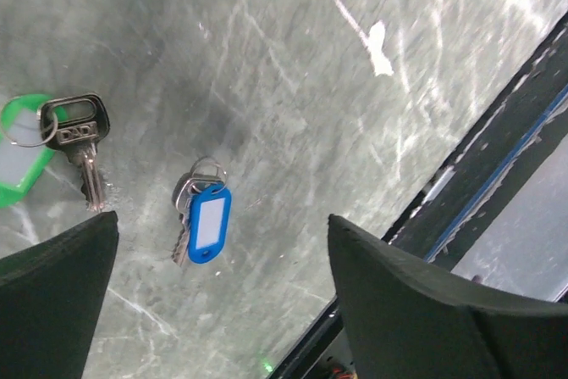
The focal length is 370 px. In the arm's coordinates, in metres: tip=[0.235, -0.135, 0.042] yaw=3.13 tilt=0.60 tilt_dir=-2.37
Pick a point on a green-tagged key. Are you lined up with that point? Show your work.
Green-tagged key: at (4, 167)
Where the gripper would land, going straight down: (193, 184)
Offset right in the image ≈ -0.074 m
Offset up in the image ≈ 0.026 m
Image right, in the arm's axes = (cos(yaw), sin(yaw)) = (cos(3.13), sin(3.13)) = (-1.000, 0.012)
Image up, in the arm's axes = (-sin(yaw), cos(yaw)) = (-0.012, -1.000)
Move = offset right × image right + offset up × image up = -0.074 × (-1.000, 0.012) + 0.026 × (-0.012, -1.000) = (0.074, -0.027) m
Goal = tip + move = (0.235, -0.135) + (0.074, -0.027) = (0.309, -0.162) m
Length of the move = √(0.074² + (-0.027)²) = 0.079 m
Lined up (within 0.02 m)? 0.079 ≥ 0.02, so no
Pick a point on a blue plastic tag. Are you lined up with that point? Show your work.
Blue plastic tag: at (212, 203)
Where the gripper would land, going straight down: (193, 184)
Offset right in the image ≈ 0.008 m
Offset up in the image ≈ -0.011 m
Image right, in the arm's axes = (cos(yaw), sin(yaw)) = (cos(3.13), sin(3.13)) = (-1.000, 0.012)
Image up, in the arm's axes = (-sin(yaw), cos(yaw)) = (-0.012, -1.000)
Move = offset right × image right + offset up × image up = 0.008 × (-1.000, 0.012) + (-0.011) × (-0.012, -1.000) = (-0.008, 0.011) m
Goal = tip + move = (0.235, -0.135) + (-0.008, 0.011) = (0.227, -0.124) m
Length of the move = √((-0.008)² + 0.011²) = 0.014 m
Lined up (within 0.02 m)? 0.014 < 0.02, so yes
